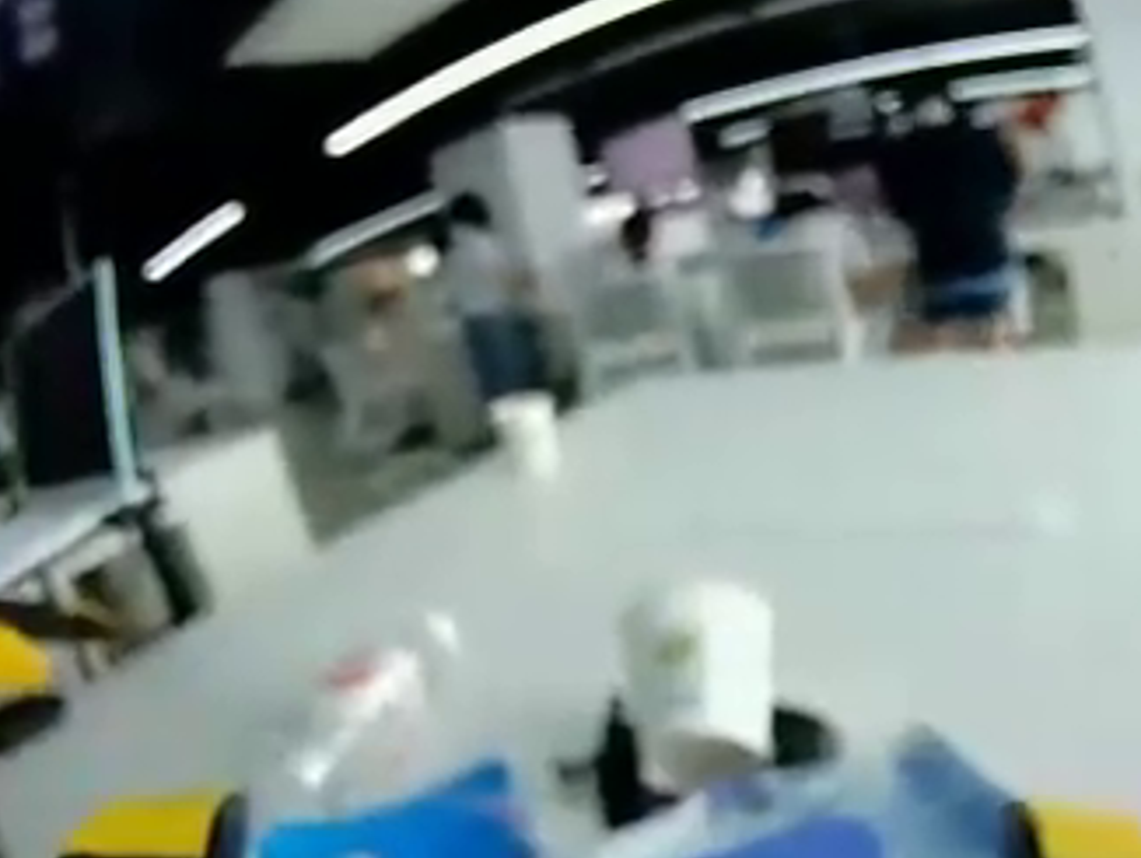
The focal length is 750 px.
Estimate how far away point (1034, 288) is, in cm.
278.9
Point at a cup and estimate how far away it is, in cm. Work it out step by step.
Pixel: (698, 639)
Edge pixels: (624, 688), (771, 688)
Apparent size = 771 − 624 = 147 px
Actual size ≈ 6.7 cm
Distance = focal length × actual size / apparent size = 750 × 6.7 / 147 = 34.2 cm
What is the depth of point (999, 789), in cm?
23.4
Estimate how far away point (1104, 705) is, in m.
0.289
